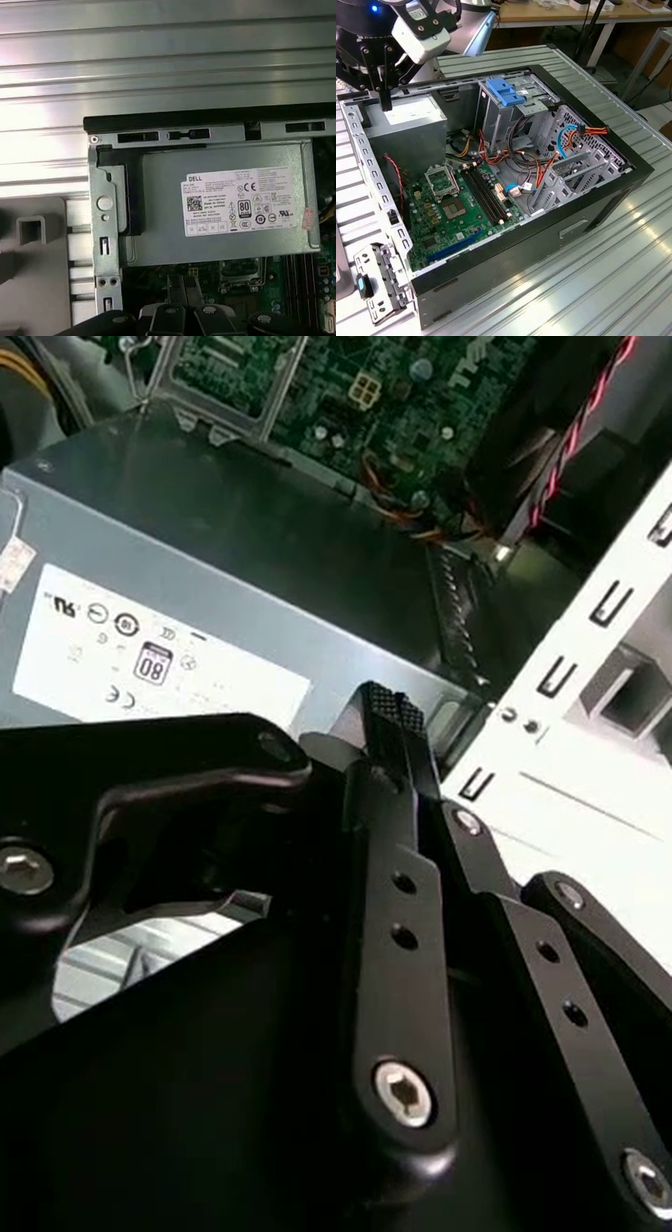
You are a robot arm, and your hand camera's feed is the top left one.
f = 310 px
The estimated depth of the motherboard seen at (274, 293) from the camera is 13.9 inches.
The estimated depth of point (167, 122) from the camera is 8.1 inches.
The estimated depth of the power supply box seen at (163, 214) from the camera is 8.4 inches.
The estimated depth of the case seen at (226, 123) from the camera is 8.2 inches.
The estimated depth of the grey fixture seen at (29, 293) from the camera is 14.0 inches.
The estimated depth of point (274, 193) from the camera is 8.5 inches.
